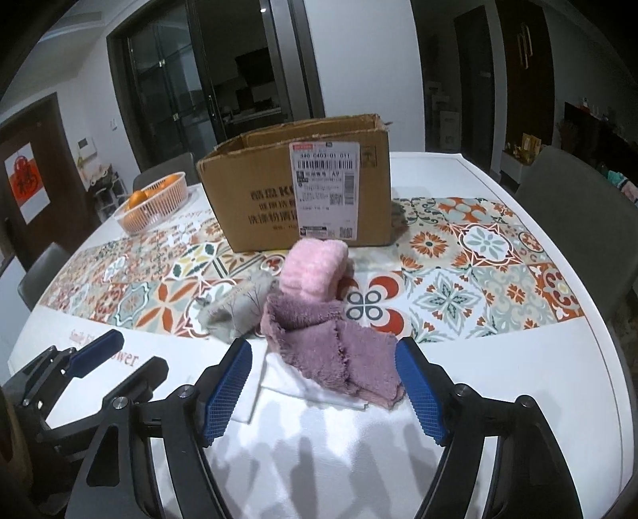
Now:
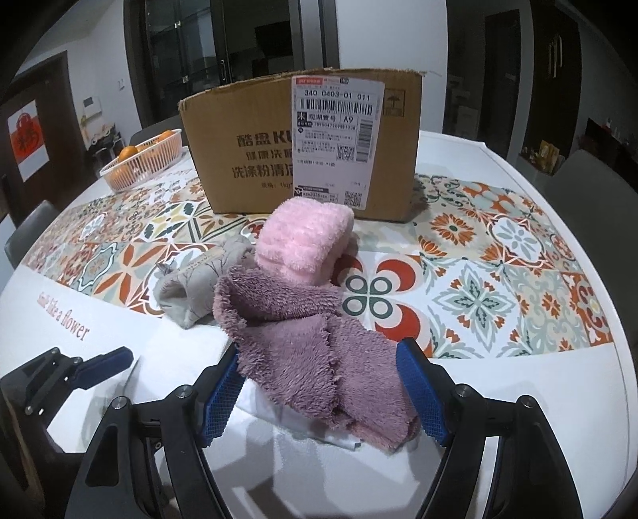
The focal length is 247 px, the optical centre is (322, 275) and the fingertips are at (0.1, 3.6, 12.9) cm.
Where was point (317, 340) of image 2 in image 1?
[331, 336]
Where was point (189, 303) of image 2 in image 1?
[234, 324]
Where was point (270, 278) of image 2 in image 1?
[294, 300]
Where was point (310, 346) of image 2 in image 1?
[326, 340]
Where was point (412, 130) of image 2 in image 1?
[384, 175]
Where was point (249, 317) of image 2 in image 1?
[285, 326]
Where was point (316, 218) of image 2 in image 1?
[321, 255]
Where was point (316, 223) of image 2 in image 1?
[321, 259]
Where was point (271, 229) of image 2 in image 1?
[290, 266]
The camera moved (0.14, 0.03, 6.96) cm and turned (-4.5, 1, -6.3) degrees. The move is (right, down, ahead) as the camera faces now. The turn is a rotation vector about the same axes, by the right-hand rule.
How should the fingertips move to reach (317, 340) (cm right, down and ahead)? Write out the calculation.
Same point in image 1: (331, 336)
Lens distortion: small
With the camera's turn undone = (331, 336) rotated by (4.5, -1, 6.3) degrees = (321, 316)
Parallax in y = 316 - 340 = -24 px
Pixels from centre = 316 - 275 = 41 px
Depth = (focal length · move down - pixels from centre · move ahead) / parallax = (247 · 0.03 - 41 · 6.96) / (-24) = (7.41 - 285.36) / (-24) = -277.95 / (-24) = 11.6 cm
Right of the camera ≈ -0.2 cm
Down from the camera ≈ 3.2 cm
From the fingertips = (right, down, depth) - fingertips = (-0.2, 3.2, 11.6) - (0.1, 3.6, 12.9) = (-0.3, -0.4, -1.3) cm
If I closed now, would that point be between the fingertips? yes
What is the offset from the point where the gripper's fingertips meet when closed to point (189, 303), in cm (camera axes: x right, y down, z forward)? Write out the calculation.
Same point in image 1: (234, 324)
Lens distortion: too large to triangulate
Depth by eye ≈ 15.5 cm
Right of the camera ≈ -9.4 cm
Down from the camera ≈ 2.0 cm
From the fingertips = (right, down, depth) - fingertips = (-9.4, 2.0, 15.5) - (0.1, 3.6, 12.9) = (-9.5, -1.6, 2.6) cm
If I closed now, would that point be between the fingertips? no
